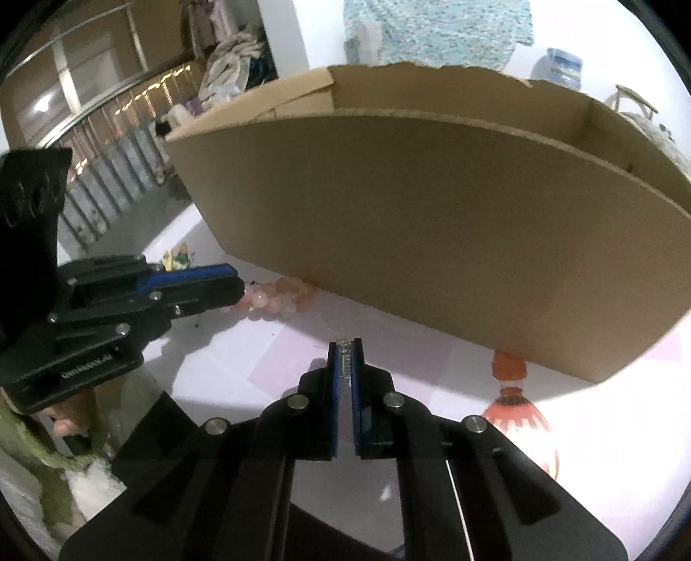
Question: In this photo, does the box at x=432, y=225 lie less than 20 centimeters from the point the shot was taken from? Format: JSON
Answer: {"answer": true}

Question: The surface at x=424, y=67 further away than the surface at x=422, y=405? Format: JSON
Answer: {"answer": true}

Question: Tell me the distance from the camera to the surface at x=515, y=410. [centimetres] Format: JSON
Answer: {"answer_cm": 10.1}

